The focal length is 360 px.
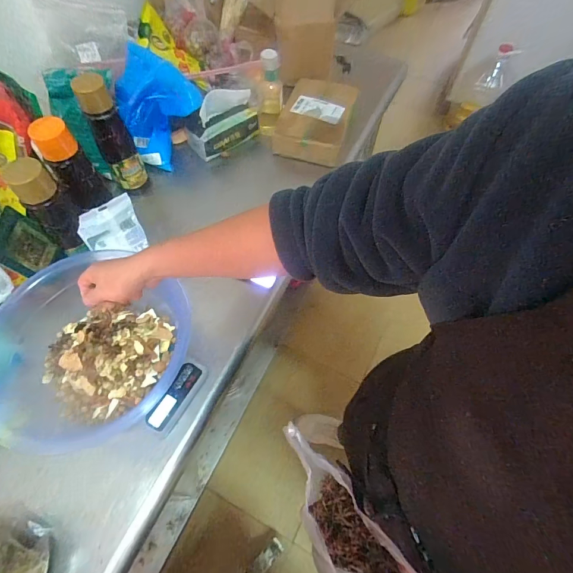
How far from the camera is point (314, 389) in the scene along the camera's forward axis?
1.351 metres

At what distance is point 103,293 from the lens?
480 millimetres

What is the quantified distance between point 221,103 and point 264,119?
4.47 inches

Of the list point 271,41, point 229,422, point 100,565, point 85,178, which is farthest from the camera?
point 229,422

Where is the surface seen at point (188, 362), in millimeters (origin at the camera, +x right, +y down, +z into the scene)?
(-169, 131, 622)

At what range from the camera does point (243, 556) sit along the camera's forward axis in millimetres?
1050

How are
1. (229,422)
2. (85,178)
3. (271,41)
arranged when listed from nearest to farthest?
(85,178) < (271,41) < (229,422)

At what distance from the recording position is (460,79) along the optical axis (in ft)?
4.585

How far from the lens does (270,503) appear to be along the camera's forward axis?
1.171m

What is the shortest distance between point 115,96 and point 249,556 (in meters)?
1.268

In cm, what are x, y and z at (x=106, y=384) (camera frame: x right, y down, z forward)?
(-28.2, 15.4, 56.2)

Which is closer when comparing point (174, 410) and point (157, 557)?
point (174, 410)

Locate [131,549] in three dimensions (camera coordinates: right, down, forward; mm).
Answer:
(-230, 390, 532)

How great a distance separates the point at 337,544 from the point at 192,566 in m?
0.738

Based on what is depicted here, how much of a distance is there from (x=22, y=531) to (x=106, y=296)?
0.347 m

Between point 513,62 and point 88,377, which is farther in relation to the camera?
point 513,62

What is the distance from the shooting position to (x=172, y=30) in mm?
864

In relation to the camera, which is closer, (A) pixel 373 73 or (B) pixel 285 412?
(A) pixel 373 73

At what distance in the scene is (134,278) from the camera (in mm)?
471

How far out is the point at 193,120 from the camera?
0.812m

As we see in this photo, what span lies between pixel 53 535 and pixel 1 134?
69.0 cm

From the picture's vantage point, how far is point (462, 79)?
54.97 inches

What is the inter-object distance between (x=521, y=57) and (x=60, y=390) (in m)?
1.687
